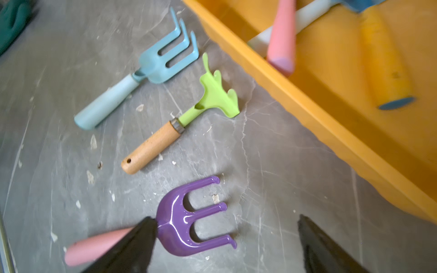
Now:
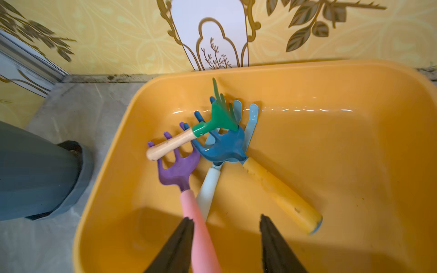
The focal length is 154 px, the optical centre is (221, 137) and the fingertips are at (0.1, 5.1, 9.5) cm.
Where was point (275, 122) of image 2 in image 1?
out of view
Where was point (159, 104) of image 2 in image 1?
out of view
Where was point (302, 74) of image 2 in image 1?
out of view
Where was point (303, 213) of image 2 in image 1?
[400, 80]
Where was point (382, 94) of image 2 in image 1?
out of view
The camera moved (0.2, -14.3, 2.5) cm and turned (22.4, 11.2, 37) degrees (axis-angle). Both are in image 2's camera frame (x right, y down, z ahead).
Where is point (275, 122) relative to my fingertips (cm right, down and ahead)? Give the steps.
Same point in image 1: out of view, so can't triangulate
Depth ≈ 23.7 cm
Right of the camera ≈ 8.3 cm
Down from the camera ≈ -2.1 cm
Offset = (right, down, depth) − fingertips = (8.3, -2.1, 23.7) − (0.1, 5.1, 9.5) = (8.2, -7.2, 14.2) cm
Between the fingers? no
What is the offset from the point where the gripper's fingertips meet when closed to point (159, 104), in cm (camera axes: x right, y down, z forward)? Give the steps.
Same point in image 1: out of view, so can't triangulate
Depth ≈ 26.1 cm
Right of the camera ≈ -10.6 cm
Down from the camera ≈ -5.3 cm
Offset = (right, down, depth) − fingertips = (-10.6, -5.3, 26.1) − (0.1, 5.1, 9.5) = (-10.7, -10.4, 16.6) cm
Between the fingers? no
